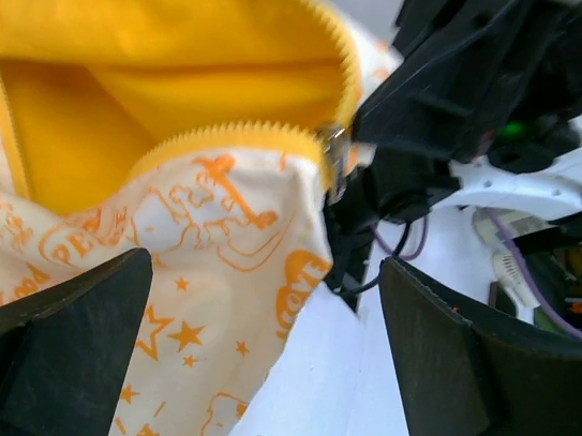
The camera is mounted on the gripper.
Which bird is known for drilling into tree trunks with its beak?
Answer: The woodpecker
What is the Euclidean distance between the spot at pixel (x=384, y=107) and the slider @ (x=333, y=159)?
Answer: The segment joining the spot at pixel (x=384, y=107) and the slider @ (x=333, y=159) has a length of 3 centimetres.
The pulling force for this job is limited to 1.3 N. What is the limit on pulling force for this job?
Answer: The pulling force is limited to 1.3 N.
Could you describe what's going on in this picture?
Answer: A black gripper is close to the metal zip pull of a white fabric item with orange star patterns and a yellow lining, over a white surface.
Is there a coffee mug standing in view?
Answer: No, there is no coffee mug in view.
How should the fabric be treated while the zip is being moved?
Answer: Hold it taut and pull gently.
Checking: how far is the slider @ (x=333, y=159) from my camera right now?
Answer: The slider @ (x=333, y=159) appears at a camera distance of 16 centimetres.
